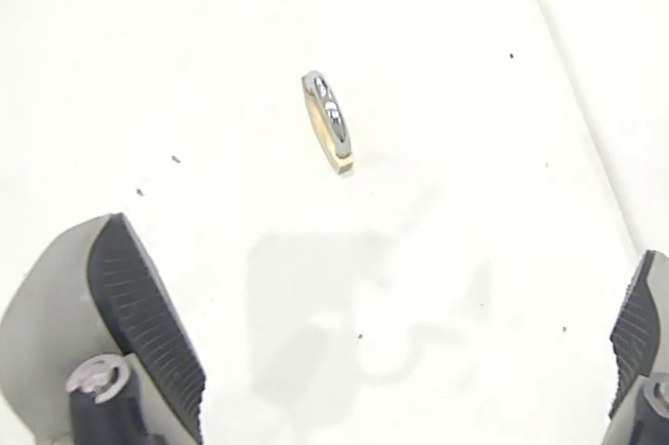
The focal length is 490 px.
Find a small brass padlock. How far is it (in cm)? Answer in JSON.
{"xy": [326, 124], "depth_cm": 23.0}
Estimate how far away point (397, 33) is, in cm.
26.3
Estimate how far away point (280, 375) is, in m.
0.257
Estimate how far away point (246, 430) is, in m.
0.254
